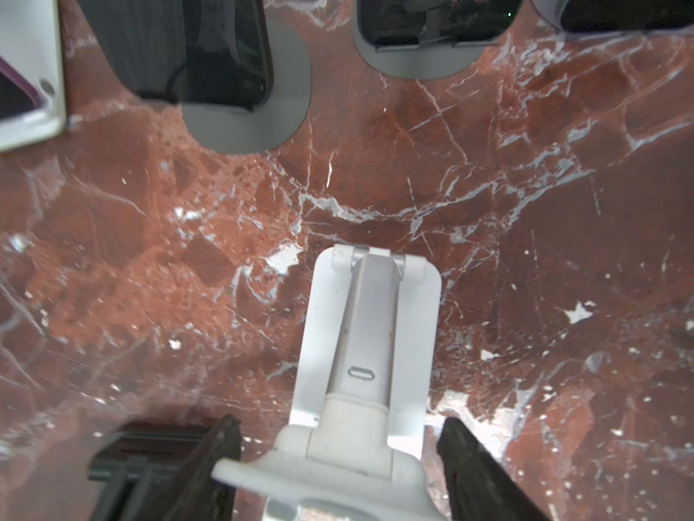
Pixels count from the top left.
> Please report the distance between the lens and pixel column 97, row 131. No need to be exact.
7 inches
> What is the Euclidean distance between pixel column 130, row 166 and pixel column 509, row 308? No need to be exact.
9 inches
> So how far away from us is pixel column 130, row 166 in this picture? No need to be exact.
7 inches
> Checking: how far is pixel column 6, row 499 from my camera right now? No need to be exact.
6 inches
> I'd like the distance from the camera to pixel column 636, row 351. No need to be exact.
6 inches
> Estimate the distance that separates pixel column 678, row 423 and pixel column 363, row 117. No need to be exact.
8 inches
> How far back from the lens is pixel column 509, row 308? No need to be exact.
6 inches
